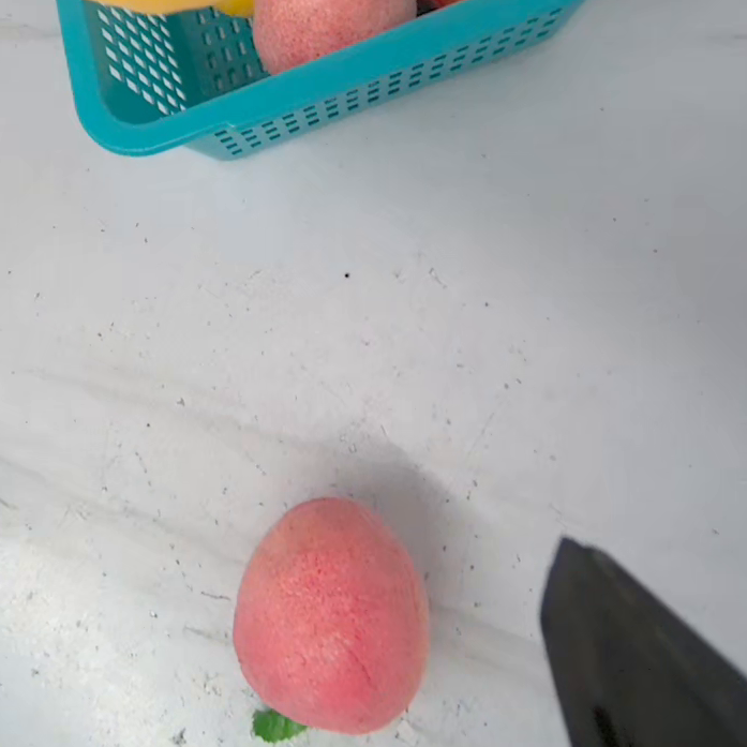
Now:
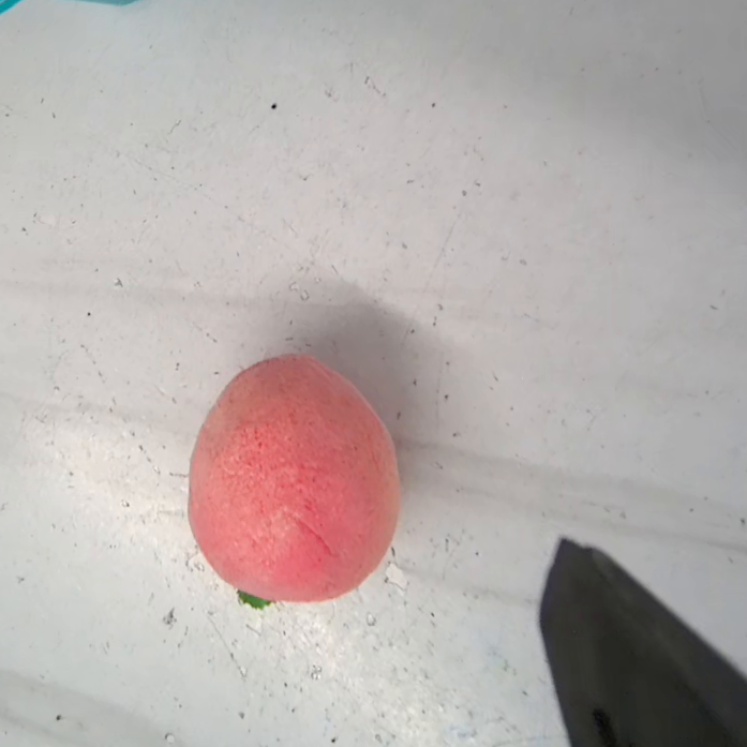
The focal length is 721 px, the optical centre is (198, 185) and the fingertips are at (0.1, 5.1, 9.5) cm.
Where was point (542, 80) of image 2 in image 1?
[581, 304]
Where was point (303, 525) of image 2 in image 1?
[352, 653]
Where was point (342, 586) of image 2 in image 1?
[374, 721]
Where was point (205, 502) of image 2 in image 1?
[259, 615]
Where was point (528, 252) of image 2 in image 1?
[558, 449]
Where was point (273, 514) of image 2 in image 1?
[326, 637]
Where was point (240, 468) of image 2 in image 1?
[298, 590]
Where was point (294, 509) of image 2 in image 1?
[345, 636]
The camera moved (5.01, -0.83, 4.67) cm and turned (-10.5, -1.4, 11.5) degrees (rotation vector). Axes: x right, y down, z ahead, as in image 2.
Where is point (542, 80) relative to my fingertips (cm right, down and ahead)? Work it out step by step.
In image 1: (581, 304)
Lens distortion: small
Without the rotation = (581, 304) rotated by (10.5, 1.4, -11.5) degrees = (605, 91)
Parallax in x = 605 - 542 = 63 px
Pixels from centre = 605 - 198 = 407 px
Depth = (focal length * move right - pixels from centre * move ahead) / parallax = (721 * 5.01 - 407 * 4.67) / 63 = (3612.21 - 1900.69) / 63 = 1711.52 / 63 = 27.2 cm
Right of the camera ≈ 13.0 cm
Down from the camera ≈ -3.7 cm
From the fingertips = (right, down, depth) - fingertips = (13.0, -3.7, 27.2) - (0.1, 5.1, 9.5) = (12.9, -8.8, 17.7) cm
Would the fingertips close on that exact spot? no
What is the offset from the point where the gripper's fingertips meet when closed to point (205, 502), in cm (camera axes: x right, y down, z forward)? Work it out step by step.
In image 1: (259, 615)
Lens distortion: small
Without the rotation = (259, 615) rotated by (10.5, 1.4, -11.5) degrees = (336, 434)
Parallax in x = 336 - 205 = 131 px
Pixels from centre = 336 - 198 = 138 px
Depth = (focal length * move right - pixels from centre * move ahead) / parallax = (721 * 5.01 - 138 * 4.67) / 131 = (3612.21 - 644.46) / 131 = 2967.75 / 131 = 22.7 cm
Right of the camera ≈ 0.2 cm
Down from the camera ≈ 9.3 cm
From the fingertips = (right, down, depth) - fingertips = (0.2, 9.3, 22.7) - (0.1, 5.1, 9.5) = (0.1, 4.2, 13.2) cm
Would the fingertips close on that exact spot? no
